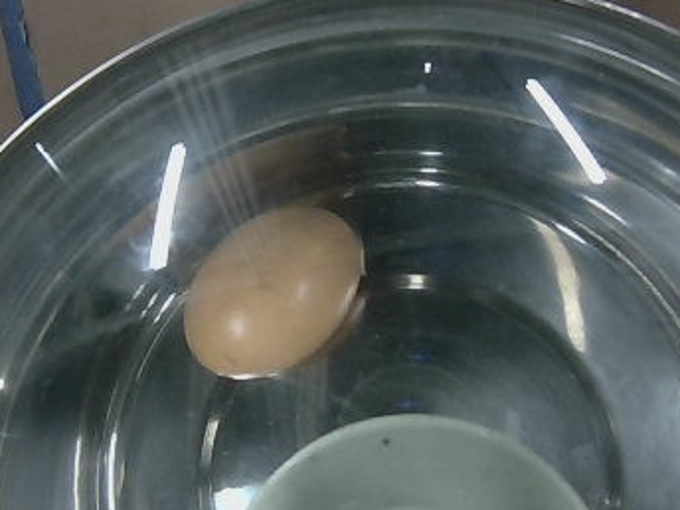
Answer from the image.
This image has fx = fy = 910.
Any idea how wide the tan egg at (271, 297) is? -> 59 mm
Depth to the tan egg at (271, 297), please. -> 257 mm
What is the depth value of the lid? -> 245 mm
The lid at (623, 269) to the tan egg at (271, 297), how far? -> 96 mm
